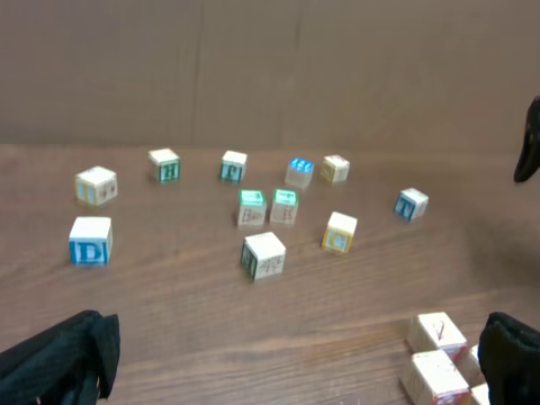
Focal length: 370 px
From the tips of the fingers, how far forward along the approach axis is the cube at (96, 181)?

The cube at (96, 181): 28.5 centimetres.

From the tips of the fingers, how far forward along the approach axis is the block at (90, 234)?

The block at (90, 234): 19.9 centimetres.

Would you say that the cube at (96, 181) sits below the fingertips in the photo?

No.

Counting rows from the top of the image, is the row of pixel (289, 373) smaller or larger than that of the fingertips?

The row number is larger for pixel (289, 373).

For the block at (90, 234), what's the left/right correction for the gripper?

About 16.8 centimetres left.

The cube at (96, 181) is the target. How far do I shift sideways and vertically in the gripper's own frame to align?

It's 20.0 centimetres left and 7.7 centimetres down in the gripper's frame.

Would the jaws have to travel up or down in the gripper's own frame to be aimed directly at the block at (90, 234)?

The gripper should go down.

